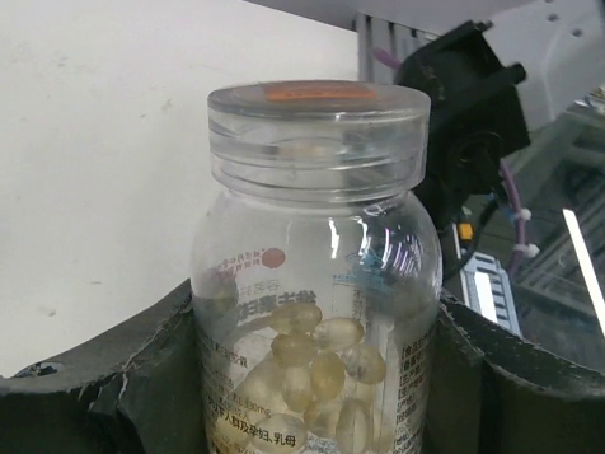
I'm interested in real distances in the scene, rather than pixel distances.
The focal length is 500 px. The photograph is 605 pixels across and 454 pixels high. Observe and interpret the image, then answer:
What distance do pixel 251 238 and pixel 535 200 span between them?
45.1 centimetres

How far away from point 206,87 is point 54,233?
0.192 meters

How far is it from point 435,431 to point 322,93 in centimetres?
7.5

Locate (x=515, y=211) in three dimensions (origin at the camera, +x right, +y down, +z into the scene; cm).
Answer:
(19.1, -1.4, 44.1)

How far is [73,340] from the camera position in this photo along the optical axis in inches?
11.13

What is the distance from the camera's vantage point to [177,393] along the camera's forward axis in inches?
3.83

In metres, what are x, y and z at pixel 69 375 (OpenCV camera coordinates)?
(-0.033, 0.021, 0.071)

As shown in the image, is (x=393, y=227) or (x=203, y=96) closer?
(x=393, y=227)

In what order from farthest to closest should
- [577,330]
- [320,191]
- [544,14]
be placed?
[577,330]
[544,14]
[320,191]

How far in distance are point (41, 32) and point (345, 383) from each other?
0.461 m

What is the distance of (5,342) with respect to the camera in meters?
0.273

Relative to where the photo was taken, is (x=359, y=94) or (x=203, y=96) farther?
(x=203, y=96)

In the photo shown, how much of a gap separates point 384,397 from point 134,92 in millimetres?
389

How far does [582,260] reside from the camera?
0.434 meters

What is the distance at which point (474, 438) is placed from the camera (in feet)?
0.258

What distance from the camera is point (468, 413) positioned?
82 mm

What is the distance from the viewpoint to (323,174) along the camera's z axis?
7.5 centimetres

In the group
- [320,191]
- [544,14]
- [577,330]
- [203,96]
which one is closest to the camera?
[320,191]

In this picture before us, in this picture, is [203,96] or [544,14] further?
[203,96]

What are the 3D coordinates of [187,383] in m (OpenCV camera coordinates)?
(-0.024, 0.032, 0.104)

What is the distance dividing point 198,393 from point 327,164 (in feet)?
0.216

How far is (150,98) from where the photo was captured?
16.36 inches

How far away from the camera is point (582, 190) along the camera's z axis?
49.7cm
